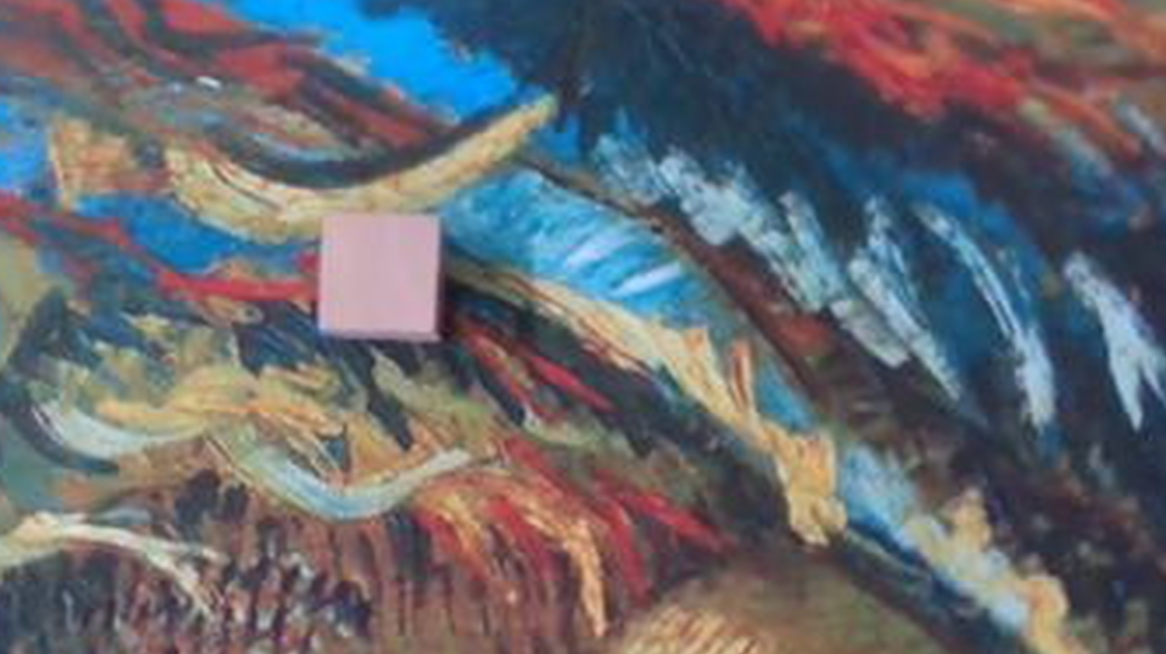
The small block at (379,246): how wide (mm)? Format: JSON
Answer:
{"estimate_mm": 30}
